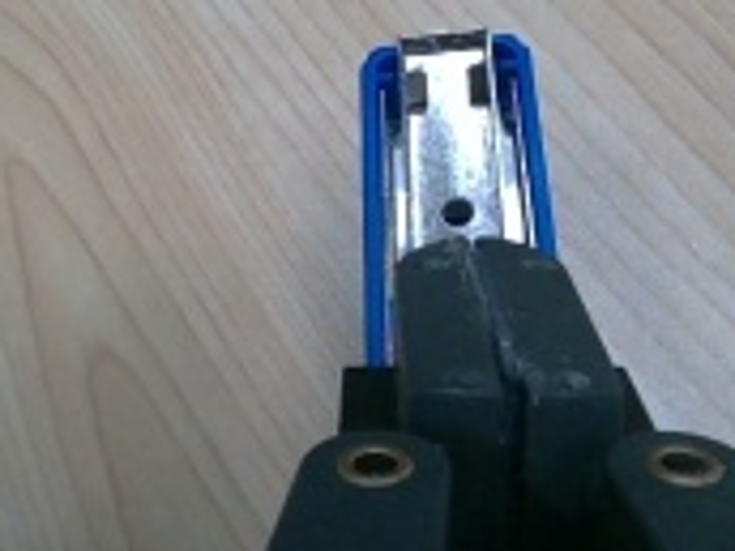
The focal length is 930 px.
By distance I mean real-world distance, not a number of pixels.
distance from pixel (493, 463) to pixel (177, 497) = 8.1 centimetres
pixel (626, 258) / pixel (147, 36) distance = 11.1 centimetres
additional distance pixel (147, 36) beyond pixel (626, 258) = 4.3 centimetres
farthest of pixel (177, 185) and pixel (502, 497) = pixel (177, 185)
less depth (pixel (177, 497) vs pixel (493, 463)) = pixel (493, 463)
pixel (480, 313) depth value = 8.9 centimetres
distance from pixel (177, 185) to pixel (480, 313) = 10.3 centimetres
